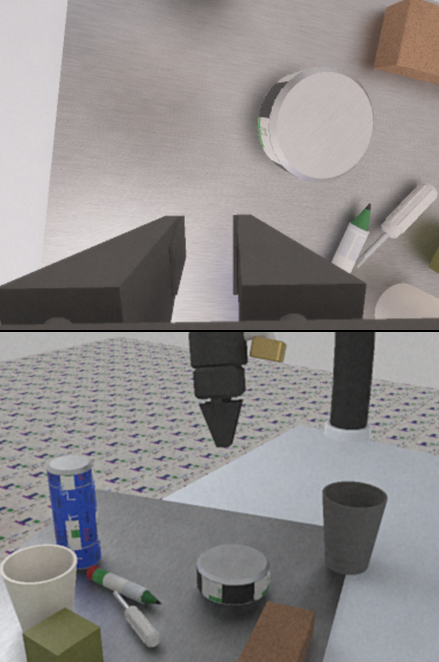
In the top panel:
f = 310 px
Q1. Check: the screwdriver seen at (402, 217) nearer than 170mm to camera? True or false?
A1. false

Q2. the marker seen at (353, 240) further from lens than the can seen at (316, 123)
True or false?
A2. true

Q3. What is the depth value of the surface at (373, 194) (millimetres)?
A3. 280mm from the camera.

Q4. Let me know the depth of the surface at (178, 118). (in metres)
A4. It's about 0.235m away.

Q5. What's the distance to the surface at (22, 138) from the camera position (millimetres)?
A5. It's roughly 221mm from the lens.

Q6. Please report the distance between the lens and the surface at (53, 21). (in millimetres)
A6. 210mm or so.

